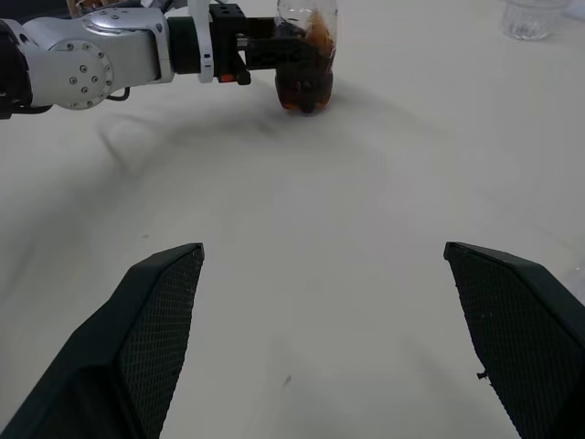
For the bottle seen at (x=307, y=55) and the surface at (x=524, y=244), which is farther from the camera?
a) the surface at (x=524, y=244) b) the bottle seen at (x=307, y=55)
b) the bottle seen at (x=307, y=55)
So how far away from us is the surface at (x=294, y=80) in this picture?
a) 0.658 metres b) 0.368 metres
b) 0.368 metres
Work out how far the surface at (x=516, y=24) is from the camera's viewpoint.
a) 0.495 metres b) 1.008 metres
a) 0.495 metres
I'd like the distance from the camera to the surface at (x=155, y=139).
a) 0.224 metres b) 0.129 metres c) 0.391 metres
c) 0.391 metres
